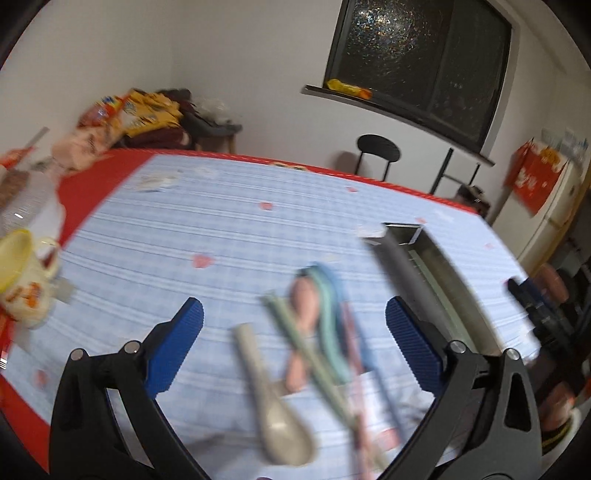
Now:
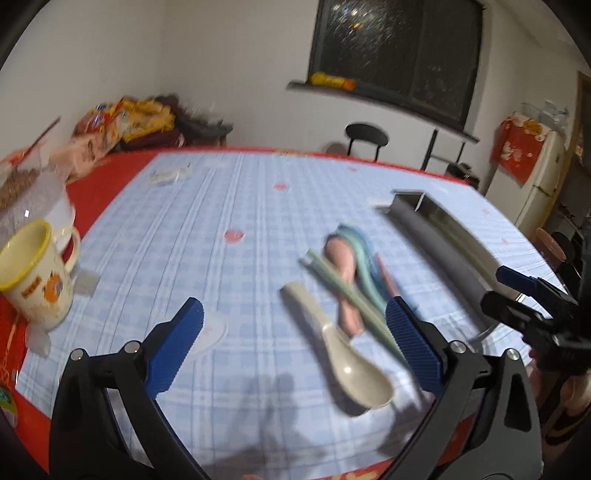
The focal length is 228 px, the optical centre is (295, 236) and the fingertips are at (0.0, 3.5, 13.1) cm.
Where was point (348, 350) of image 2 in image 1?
[279, 404]
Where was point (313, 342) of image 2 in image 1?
[251, 389]
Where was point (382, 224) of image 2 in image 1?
[366, 259]
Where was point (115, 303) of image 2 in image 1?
[86, 315]
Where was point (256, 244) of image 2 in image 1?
[222, 273]
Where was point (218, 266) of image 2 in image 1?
[180, 292]
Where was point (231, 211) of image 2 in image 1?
[208, 230]
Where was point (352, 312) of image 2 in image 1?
[301, 363]
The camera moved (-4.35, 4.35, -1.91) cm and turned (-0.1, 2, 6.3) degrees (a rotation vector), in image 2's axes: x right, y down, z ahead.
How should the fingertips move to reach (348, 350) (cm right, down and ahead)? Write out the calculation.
Same point in image 1: (279, 404)
Lens distortion: too large to triangulate
Depth ~ 17.0 cm
Right of the camera ~ 4.4 cm
Down from the camera ~ 9.5 cm
Offset = (right, down, depth) - fingertips = (4.4, 9.5, 17.0) - (0.0, 3.5, 13.1) = (4.4, 6.0, 3.9) cm
Between the fingers? no
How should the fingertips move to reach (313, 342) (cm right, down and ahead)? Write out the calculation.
Same point in image 1: (251, 389)
Lens distortion: too large to triangulate
Depth ~ 18.4 cm
Right of the camera ~ 1.6 cm
Down from the camera ~ 9.3 cm
Offset = (right, down, depth) - fingertips = (1.6, 9.3, 18.4) - (0.0, 3.5, 13.1) = (1.6, 5.8, 5.3) cm
Between the fingers? no
